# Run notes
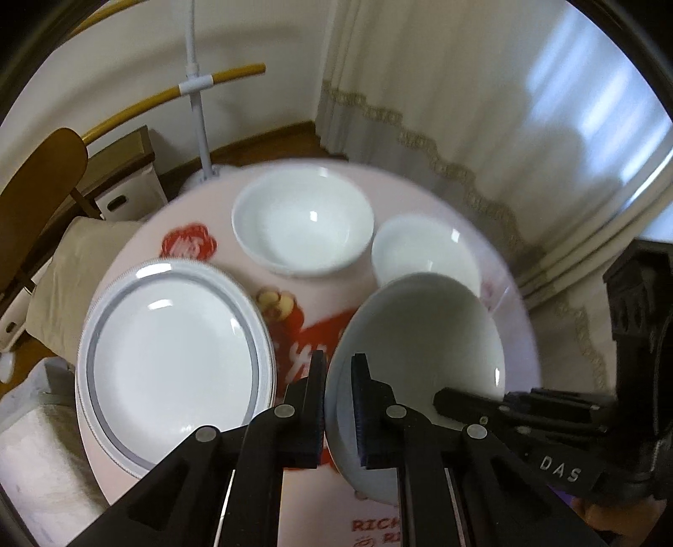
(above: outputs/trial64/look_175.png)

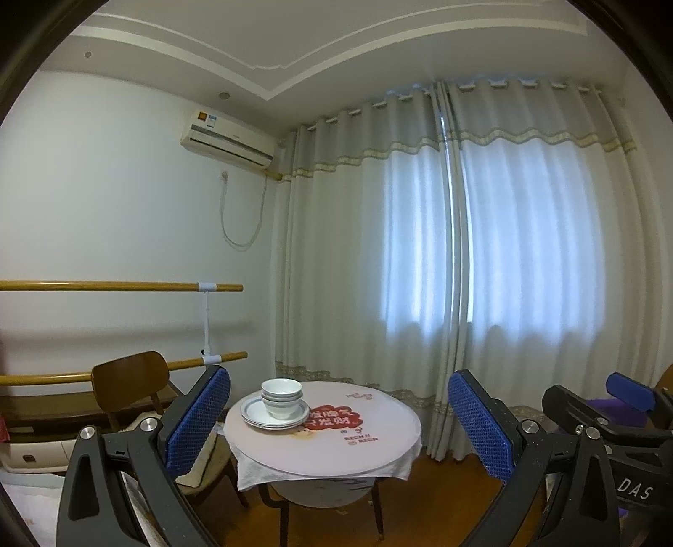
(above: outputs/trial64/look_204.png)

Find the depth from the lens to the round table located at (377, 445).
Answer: Approx. 62.4 centimetres.
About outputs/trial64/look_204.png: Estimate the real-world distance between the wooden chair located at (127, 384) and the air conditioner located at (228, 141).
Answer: Approx. 189.6 centimetres.
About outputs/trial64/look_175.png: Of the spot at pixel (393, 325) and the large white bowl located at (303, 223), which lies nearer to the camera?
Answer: The spot at pixel (393, 325).
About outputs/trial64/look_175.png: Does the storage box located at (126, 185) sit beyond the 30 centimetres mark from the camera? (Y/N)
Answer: Y.
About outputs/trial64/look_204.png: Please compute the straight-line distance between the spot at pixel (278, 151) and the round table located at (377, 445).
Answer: Approx. 264.2 centimetres.
